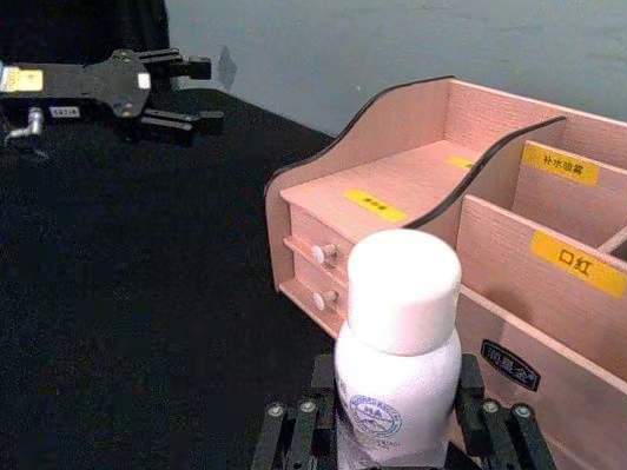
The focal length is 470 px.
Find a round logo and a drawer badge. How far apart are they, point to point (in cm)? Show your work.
Round logo: pixel (375, 418), depth ≈ 13.7 cm
Drawer badge: pixel (503, 361), depth ≈ 20.9 cm
Difference across the image ≈ 5.8 cm
Depth difference = 20.9 − 13.7 = 7.2 cm
Distance = √(difference across the image² + depth difference²) = √(5.8² + 7.2²) = 9.2 cm
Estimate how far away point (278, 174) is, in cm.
31.4
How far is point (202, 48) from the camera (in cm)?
84.9
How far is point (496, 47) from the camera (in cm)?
44.0
